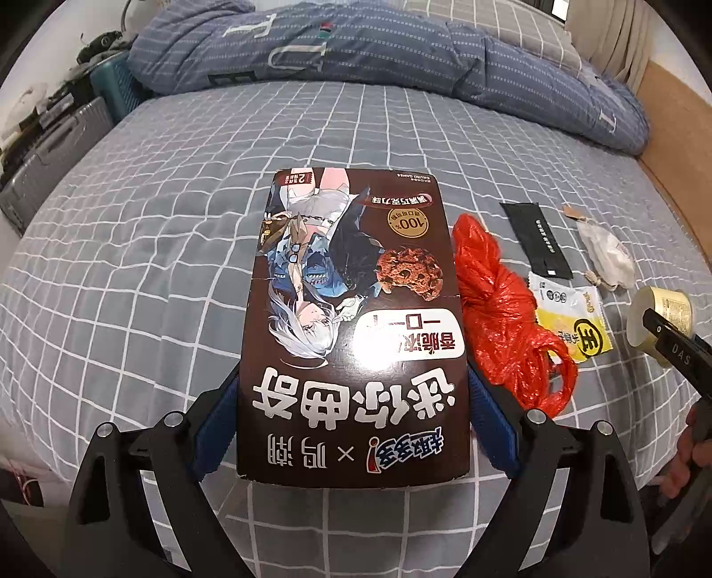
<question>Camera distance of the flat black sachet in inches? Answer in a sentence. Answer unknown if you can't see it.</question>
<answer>The camera is 10.0 inches from the flat black sachet.</answer>
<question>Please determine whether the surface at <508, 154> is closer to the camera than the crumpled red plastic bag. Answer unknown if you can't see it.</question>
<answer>No.</answer>
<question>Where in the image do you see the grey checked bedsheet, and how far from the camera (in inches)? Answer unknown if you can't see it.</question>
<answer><133, 267>, 8.2 inches</answer>
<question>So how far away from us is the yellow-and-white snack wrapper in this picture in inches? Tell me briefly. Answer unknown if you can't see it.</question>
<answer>Maybe 7.9 inches.</answer>
